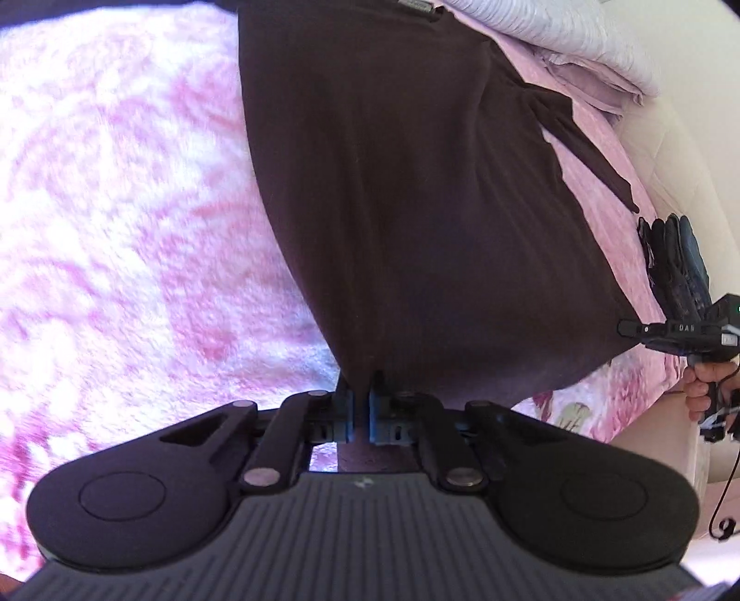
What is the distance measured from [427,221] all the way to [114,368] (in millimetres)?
216

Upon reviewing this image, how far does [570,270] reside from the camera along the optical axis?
0.330 m

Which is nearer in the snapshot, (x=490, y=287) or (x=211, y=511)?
(x=211, y=511)

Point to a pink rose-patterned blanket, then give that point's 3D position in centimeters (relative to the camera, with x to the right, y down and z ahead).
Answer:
(116, 208), at (-14.1, -5.1, 15.3)

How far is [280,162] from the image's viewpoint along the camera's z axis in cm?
19.9

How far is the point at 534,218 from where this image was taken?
0.324 meters

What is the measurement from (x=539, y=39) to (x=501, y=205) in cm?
69.8

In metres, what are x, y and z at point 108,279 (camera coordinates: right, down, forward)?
(-0.133, -0.010, 0.143)

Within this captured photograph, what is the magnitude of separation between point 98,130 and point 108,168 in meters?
0.041

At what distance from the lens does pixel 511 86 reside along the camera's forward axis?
44.4 centimetres

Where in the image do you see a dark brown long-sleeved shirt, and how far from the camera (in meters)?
[416,208], 0.238 meters

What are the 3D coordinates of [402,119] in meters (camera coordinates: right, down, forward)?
(0.031, -0.148, 0.256)

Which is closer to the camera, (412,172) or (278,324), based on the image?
(278,324)

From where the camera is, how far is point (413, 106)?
0.881 ft

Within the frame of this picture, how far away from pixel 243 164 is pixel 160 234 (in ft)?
0.232

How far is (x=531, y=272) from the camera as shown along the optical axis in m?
0.285

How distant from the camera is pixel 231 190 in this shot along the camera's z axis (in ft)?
0.625

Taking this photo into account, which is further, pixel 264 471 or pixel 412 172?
pixel 412 172

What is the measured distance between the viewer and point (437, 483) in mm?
61
